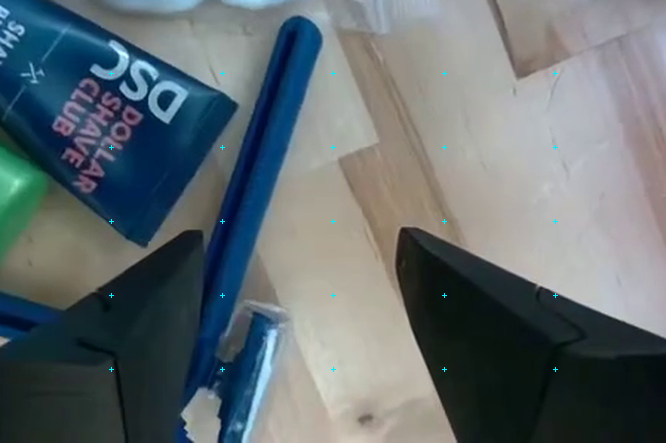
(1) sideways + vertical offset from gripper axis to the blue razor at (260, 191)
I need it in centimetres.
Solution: 1.2 cm to the left; 0.6 cm up
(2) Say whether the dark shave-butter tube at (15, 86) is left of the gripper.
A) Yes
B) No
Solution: A
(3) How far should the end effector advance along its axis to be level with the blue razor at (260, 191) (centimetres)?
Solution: 2.2 cm
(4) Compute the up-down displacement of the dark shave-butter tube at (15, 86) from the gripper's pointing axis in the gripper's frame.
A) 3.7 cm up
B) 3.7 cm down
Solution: A
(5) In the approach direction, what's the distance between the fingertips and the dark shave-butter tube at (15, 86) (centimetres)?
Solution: 1.0 cm
